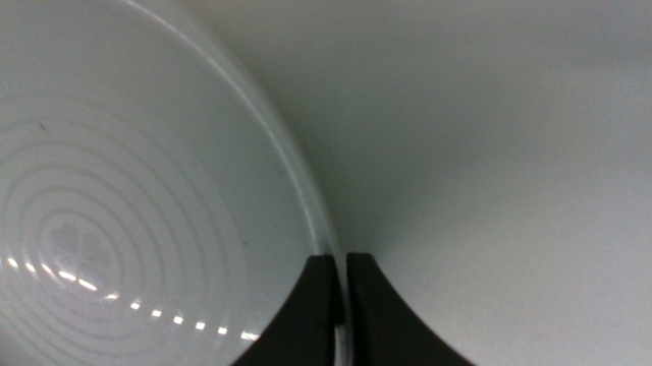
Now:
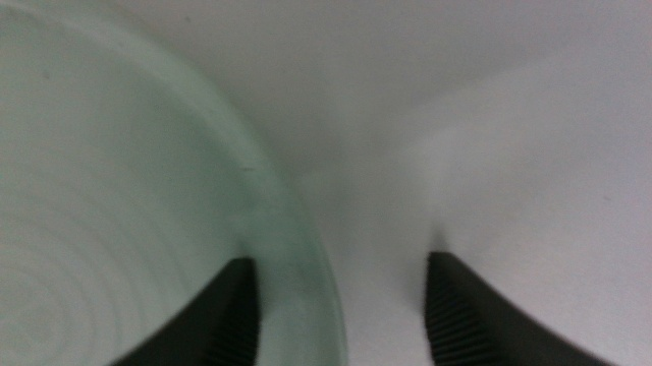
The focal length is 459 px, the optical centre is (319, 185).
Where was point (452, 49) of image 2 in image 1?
out of view
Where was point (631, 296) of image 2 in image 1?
out of view
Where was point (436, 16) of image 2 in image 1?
out of view
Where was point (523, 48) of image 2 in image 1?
out of view
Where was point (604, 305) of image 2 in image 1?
out of view
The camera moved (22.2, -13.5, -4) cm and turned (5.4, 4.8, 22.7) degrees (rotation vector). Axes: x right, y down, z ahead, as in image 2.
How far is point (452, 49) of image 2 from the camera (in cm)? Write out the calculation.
In image 1: out of view, so can't triangulate
Depth ≈ 10.5 cm
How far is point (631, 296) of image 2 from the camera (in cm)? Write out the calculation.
In image 1: out of view, so can't triangulate
Depth ≈ 11.5 cm
